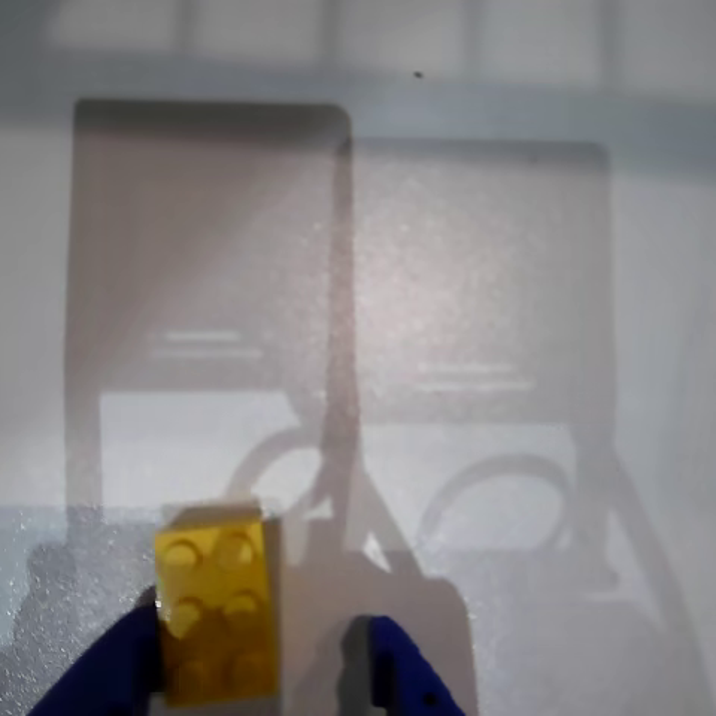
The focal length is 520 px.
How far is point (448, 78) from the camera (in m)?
0.144
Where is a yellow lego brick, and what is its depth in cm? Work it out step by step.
Pixel: (215, 603)
Edge pixels: (160, 618), (271, 608)
Size in the image = √((271 - 160)² + (618 - 608)²) = 111 px
Actual size ≈ 2.3 cm
Distance = focal length × actual size / size in the image = 520 × 2.3 / 111 = 10.8 cm
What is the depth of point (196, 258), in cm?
13.5
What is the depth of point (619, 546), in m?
0.135
